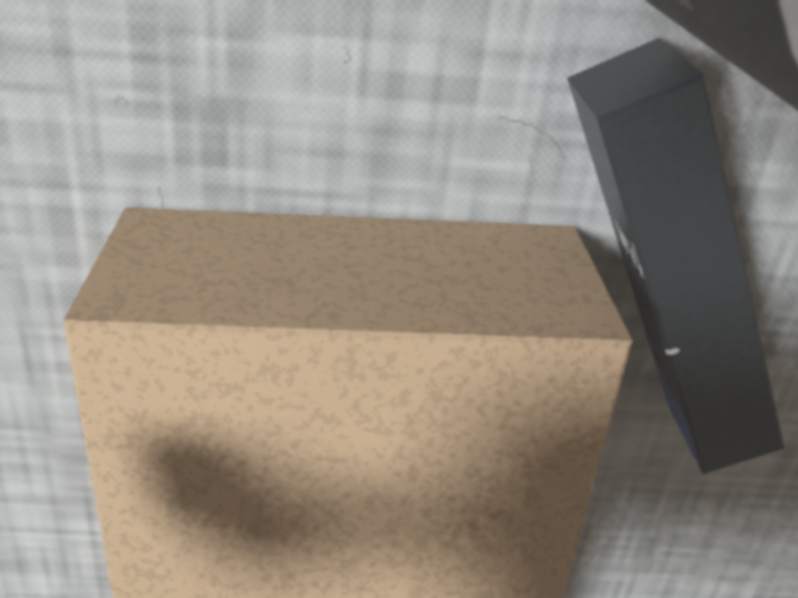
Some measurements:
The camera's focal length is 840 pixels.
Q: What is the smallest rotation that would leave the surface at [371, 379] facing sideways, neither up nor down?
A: ~90 deg.
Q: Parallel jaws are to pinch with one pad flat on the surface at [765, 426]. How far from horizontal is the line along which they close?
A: ~90 deg.
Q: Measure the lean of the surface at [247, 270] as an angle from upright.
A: ~0 deg.
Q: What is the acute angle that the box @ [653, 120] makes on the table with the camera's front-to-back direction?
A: ~19 deg.
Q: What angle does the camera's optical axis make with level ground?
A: ~60 deg.
